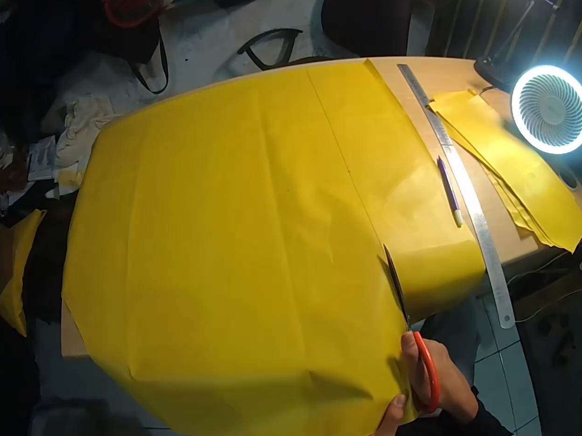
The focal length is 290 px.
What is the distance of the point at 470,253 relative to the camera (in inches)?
13.52

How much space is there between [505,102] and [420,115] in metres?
0.265

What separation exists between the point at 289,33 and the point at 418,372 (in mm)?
1362

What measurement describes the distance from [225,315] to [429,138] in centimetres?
44.8

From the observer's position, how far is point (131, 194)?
47.2 centimetres

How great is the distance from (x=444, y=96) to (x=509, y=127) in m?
0.160

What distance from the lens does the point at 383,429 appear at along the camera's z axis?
23.4 cm

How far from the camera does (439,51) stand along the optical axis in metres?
1.091

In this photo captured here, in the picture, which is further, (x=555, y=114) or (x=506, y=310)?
(x=555, y=114)

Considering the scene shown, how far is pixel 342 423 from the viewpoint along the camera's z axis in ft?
0.807

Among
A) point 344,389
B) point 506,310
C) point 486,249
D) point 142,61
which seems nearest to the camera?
point 344,389

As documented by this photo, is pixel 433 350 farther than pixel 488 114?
No

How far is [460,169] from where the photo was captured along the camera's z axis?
0.425 m

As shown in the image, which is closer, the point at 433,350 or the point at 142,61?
the point at 433,350

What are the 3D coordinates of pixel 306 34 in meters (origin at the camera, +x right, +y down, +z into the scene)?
(0.047, -0.863, 1.142)

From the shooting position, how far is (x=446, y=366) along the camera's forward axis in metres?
0.258

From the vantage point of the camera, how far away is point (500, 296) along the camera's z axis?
30.5 cm

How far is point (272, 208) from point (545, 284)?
106.9 centimetres

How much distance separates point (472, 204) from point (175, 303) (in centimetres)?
46.6

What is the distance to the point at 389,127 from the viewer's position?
48.3cm

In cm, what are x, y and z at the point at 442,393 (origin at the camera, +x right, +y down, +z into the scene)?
(16.2, 19.1, 23.6)

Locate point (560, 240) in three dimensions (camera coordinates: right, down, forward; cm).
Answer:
(45.0, 2.6, 32.1)

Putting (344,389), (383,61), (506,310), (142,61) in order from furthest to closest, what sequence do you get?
(142,61), (383,61), (506,310), (344,389)
